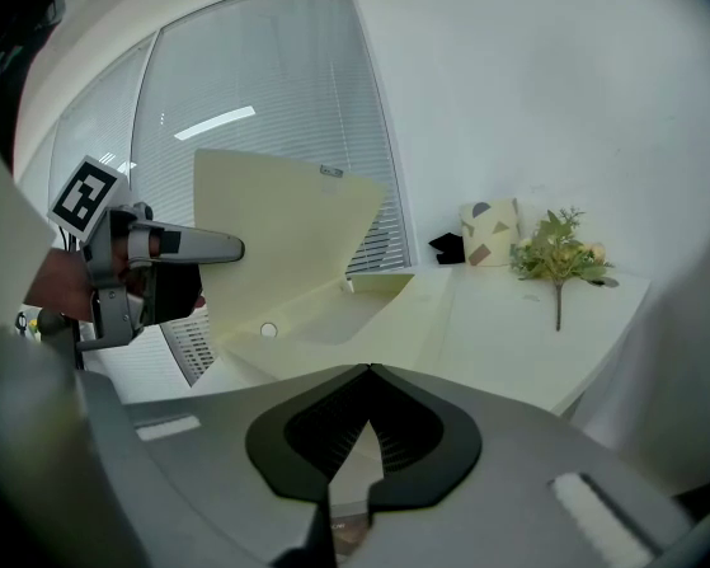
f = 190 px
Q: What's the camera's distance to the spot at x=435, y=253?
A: Approx. 66.0 centimeters.
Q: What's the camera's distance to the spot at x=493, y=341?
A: Approx. 19.5 centimeters.
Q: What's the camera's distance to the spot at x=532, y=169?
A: Approx. 34.1 centimeters.
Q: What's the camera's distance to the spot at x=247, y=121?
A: Approx. 52.8 centimeters.
